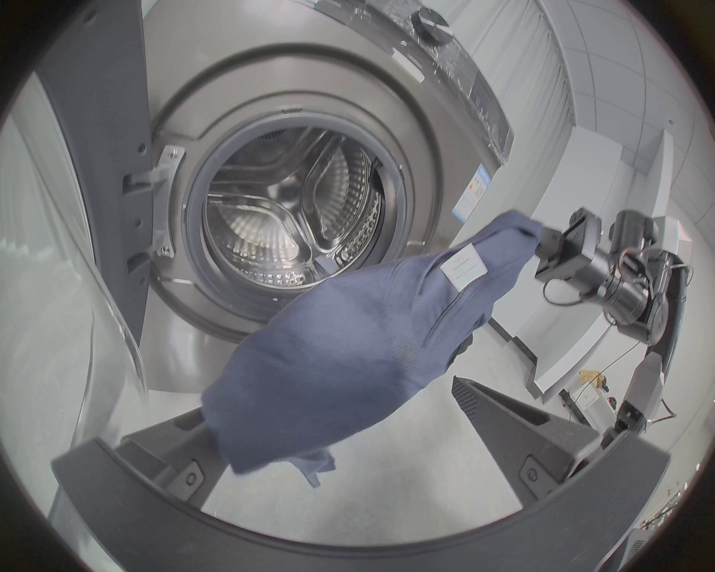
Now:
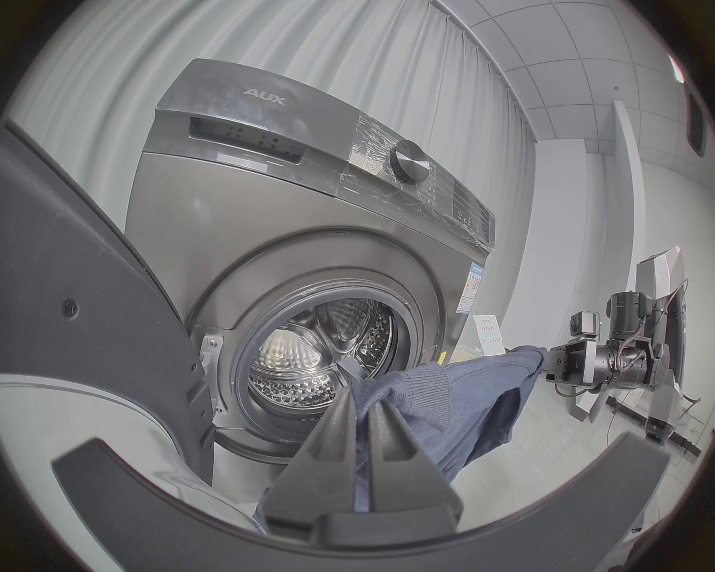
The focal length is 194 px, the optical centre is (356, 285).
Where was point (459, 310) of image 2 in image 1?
[456, 211]
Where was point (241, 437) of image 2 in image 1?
[188, 296]
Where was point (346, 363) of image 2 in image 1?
[324, 261]
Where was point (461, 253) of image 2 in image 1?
[471, 144]
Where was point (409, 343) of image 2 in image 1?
[394, 224]
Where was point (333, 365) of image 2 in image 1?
[310, 263]
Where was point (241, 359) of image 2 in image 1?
[200, 174]
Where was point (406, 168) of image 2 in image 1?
[426, 25]
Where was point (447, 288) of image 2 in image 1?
[448, 172]
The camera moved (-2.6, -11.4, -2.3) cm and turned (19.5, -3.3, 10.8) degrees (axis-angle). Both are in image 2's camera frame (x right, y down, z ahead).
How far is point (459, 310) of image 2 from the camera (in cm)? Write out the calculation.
Same point in image 1: (456, 211)
Lens distortion: too large to triangulate
Depth by eye ≈ 38.6 cm
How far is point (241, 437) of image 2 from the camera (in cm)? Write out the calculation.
Same point in image 1: (188, 296)
Lens distortion: too large to triangulate
Depth by eye ≈ 23.5 cm
